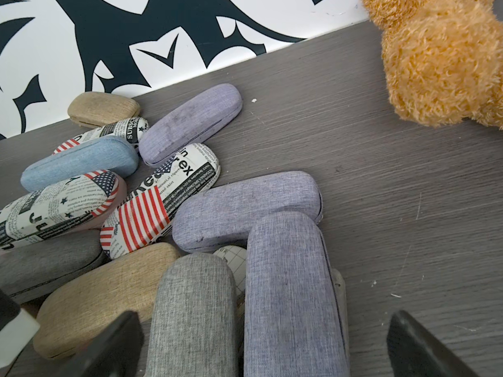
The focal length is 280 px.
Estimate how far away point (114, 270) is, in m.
0.27
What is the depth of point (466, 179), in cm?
25.9
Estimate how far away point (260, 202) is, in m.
0.27
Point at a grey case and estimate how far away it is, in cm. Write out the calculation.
Location: (192, 322)
Edge pixels: (150, 331), (236, 331)
Apparent span = 236 - 150 = 86 px
Real span ~ 5.8 cm
Distance = focal length * real span / apparent span = 280 * 5.8 / 86 = 18.9 cm
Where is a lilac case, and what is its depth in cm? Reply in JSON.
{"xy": [290, 300], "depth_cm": 18.3}
